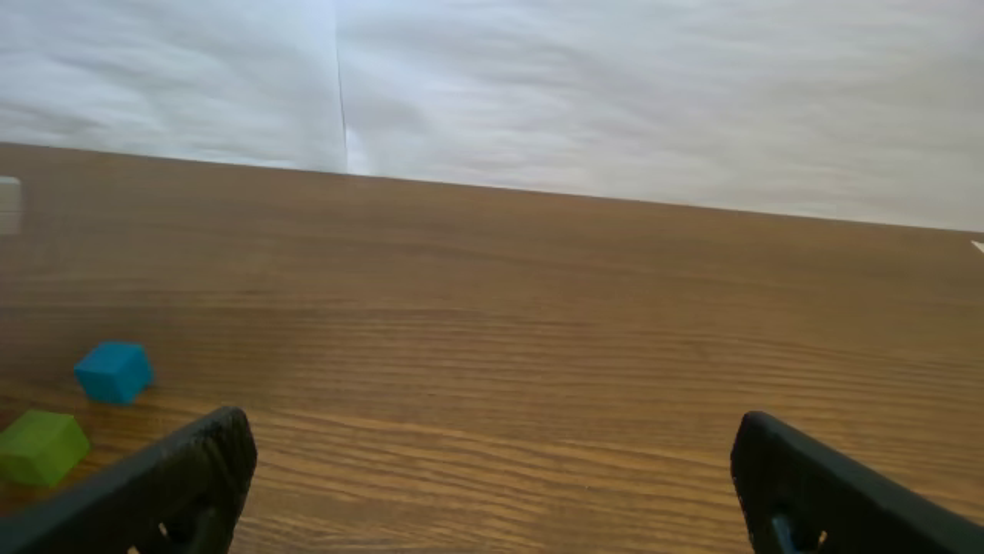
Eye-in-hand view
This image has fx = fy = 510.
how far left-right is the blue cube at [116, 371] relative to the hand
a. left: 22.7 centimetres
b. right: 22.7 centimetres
a.
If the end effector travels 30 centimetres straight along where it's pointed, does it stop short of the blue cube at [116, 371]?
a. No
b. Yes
a.
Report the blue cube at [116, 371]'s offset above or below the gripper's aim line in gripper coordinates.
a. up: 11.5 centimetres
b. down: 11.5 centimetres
b.
